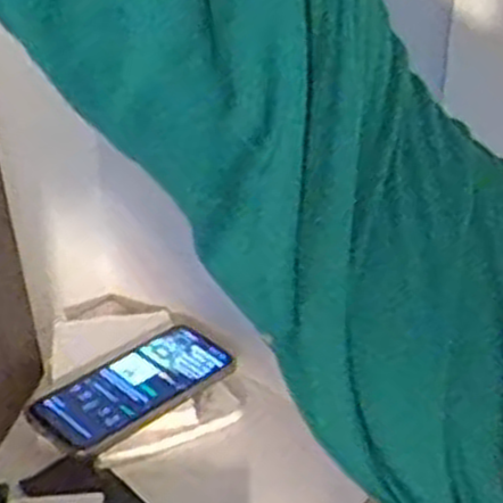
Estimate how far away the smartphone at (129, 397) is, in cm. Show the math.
Edges: (49, 439), (210, 338)
Real size across the view ≈ 16.0 cm
Size in pixels = √((210 − 49)² + (439 − 338)²) = 190 px
Focal length ≈ 920 px
Distance = focal length × real size ÷ size in pixels = 920 × 16.0 ÷ 190 = 77.5 cm
